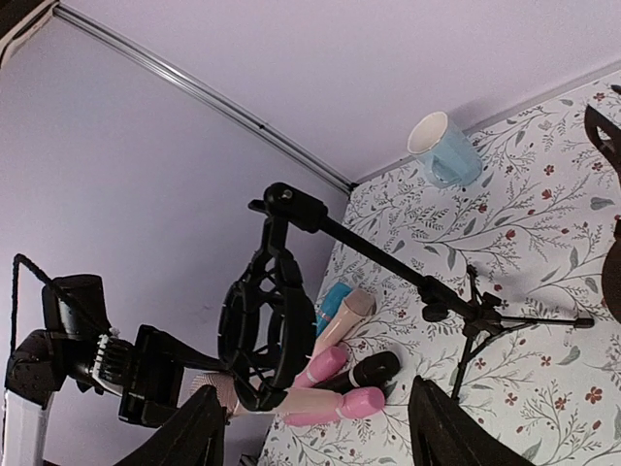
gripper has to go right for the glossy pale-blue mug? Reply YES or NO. YES
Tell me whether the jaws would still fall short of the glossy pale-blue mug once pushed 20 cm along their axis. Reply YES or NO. YES
